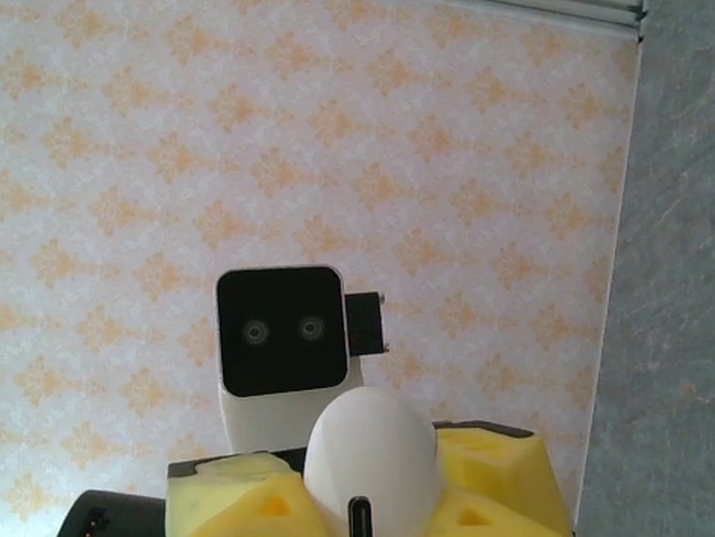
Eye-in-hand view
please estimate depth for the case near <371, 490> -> About 7.8 centimetres.
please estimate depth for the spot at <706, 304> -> About 47.6 centimetres.
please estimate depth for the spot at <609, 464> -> About 60.3 centimetres.
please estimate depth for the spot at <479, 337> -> About 74.6 centimetres.
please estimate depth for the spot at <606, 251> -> About 74.9 centimetres.
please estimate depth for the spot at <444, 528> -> About 7.5 centimetres.
